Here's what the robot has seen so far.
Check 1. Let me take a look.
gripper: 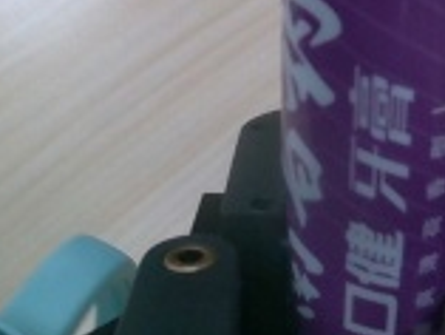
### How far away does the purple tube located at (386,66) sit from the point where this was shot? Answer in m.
About 0.062 m

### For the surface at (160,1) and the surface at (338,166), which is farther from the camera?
The surface at (160,1)

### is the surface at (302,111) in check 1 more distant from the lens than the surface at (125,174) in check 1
No

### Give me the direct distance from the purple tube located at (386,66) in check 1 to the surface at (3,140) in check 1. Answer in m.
About 0.246 m

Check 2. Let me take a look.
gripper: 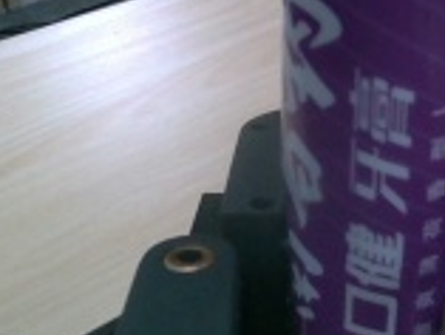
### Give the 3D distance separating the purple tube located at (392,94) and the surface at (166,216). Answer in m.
About 0.267 m

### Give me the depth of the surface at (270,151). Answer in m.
About 0.094 m

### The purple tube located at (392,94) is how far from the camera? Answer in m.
About 0.063 m

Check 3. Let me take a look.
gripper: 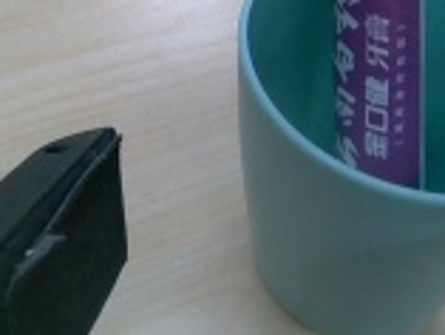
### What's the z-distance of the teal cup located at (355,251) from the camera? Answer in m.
About 0.139 m

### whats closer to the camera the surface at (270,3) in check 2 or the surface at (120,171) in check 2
The surface at (120,171) in check 2

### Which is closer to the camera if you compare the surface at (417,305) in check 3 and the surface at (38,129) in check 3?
The surface at (417,305) in check 3

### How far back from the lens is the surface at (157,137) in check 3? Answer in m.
About 0.244 m

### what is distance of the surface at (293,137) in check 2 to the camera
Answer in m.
About 0.071 m

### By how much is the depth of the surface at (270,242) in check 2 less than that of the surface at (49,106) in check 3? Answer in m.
0.172 m

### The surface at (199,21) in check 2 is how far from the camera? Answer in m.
About 0.434 m

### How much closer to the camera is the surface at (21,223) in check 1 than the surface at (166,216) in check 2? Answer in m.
0.062 m

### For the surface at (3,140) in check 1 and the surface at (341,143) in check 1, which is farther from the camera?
The surface at (3,140) in check 1

